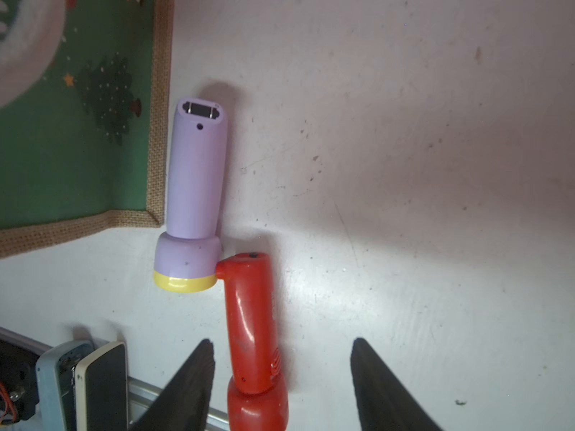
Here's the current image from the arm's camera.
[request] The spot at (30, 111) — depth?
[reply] Approx. 11.2 centimeters
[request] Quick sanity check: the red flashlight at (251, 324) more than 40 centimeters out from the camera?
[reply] No
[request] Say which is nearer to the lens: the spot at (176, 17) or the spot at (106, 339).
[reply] The spot at (176, 17)
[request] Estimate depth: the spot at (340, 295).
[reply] Approx. 18.4 centimeters
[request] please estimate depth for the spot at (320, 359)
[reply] Approx. 19.3 centimeters
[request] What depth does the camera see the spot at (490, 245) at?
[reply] Approx. 16.4 centimeters
